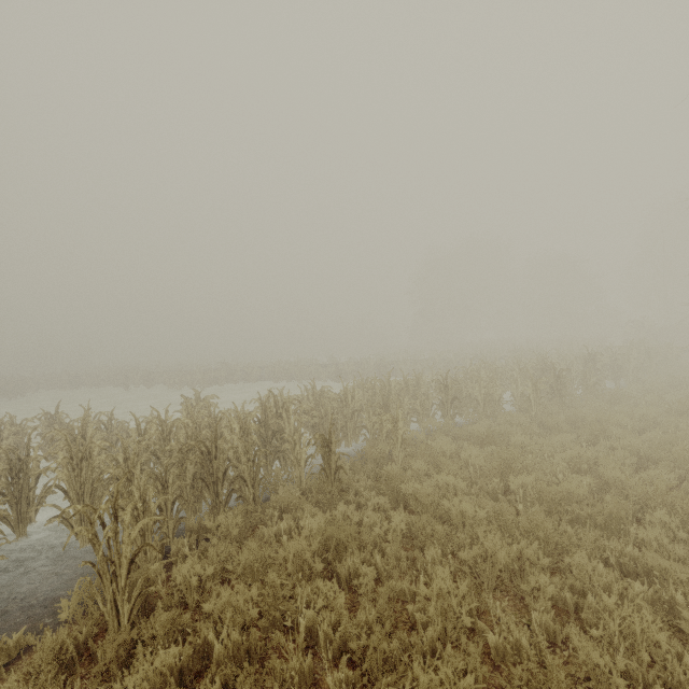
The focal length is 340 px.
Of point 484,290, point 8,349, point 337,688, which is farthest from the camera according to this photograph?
point 8,349

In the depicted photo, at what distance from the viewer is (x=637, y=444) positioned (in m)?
7.59

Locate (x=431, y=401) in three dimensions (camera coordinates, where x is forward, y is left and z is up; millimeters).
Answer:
(12039, -3029, -1975)

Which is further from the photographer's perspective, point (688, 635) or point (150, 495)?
point (150, 495)

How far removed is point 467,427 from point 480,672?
764 centimetres

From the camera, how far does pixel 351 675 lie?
315 centimetres

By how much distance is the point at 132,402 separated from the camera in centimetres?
2441

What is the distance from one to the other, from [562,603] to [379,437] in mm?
5124

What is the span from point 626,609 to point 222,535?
16.6 ft

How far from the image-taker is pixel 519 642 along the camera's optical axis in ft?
10.9

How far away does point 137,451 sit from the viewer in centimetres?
682

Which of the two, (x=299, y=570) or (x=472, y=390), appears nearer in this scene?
(x=299, y=570)

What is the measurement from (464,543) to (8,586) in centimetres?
676

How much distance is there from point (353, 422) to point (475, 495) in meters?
4.69

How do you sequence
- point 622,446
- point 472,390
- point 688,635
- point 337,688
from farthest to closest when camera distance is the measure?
point 472,390 → point 622,446 → point 688,635 → point 337,688

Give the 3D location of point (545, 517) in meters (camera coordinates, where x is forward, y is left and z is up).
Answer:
(5.23, -3.05, -2.62)

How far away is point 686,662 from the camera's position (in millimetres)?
2926

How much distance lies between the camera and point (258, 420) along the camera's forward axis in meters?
8.41

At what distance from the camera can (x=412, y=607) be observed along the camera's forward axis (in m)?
3.92

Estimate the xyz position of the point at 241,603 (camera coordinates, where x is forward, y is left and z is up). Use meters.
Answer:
(3.65, 1.09, -2.75)

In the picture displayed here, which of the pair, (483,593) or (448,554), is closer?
(483,593)
